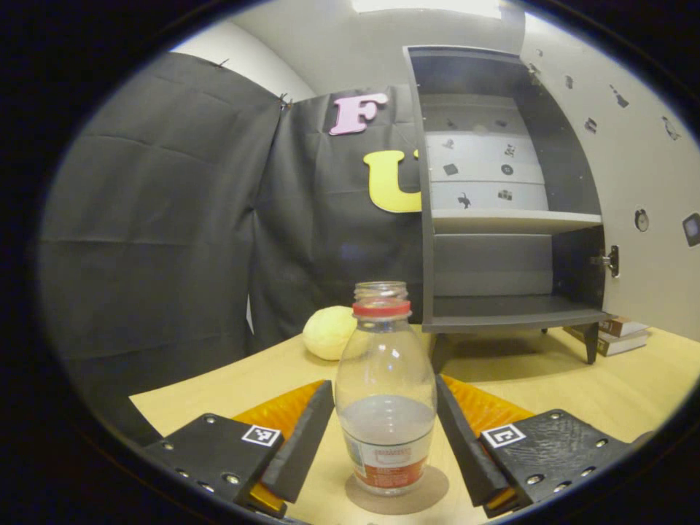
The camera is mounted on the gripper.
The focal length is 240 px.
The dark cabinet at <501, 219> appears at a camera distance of 0.341 m.
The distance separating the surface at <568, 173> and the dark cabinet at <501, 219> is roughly 0.305 m.
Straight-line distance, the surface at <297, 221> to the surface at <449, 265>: 0.664 m.
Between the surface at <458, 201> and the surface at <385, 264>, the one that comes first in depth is the surface at <458, 201>.
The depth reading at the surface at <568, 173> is 0.337 m.
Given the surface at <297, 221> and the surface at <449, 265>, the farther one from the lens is the surface at <297, 221>.
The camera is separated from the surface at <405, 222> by 0.826 m.
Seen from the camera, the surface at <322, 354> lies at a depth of 0.504 m.
